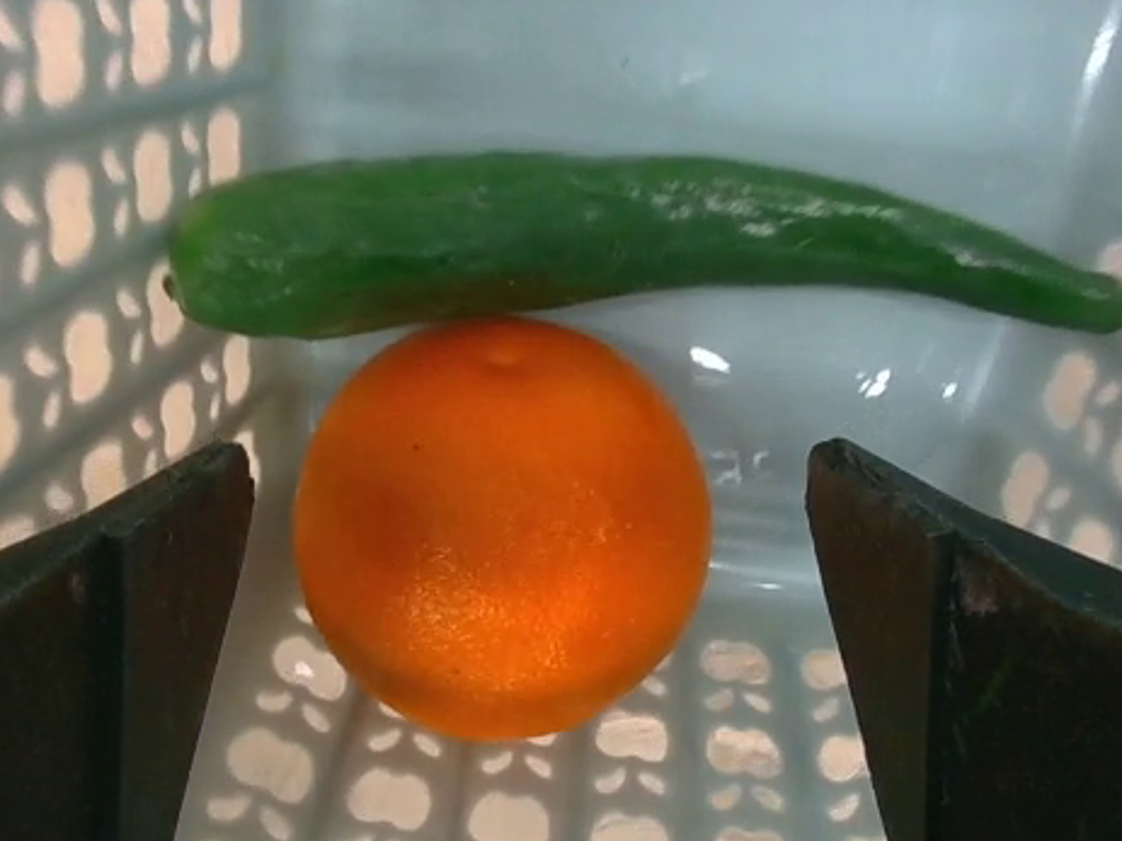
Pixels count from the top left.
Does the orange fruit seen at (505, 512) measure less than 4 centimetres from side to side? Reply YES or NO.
NO
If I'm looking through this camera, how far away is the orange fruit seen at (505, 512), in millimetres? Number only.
149
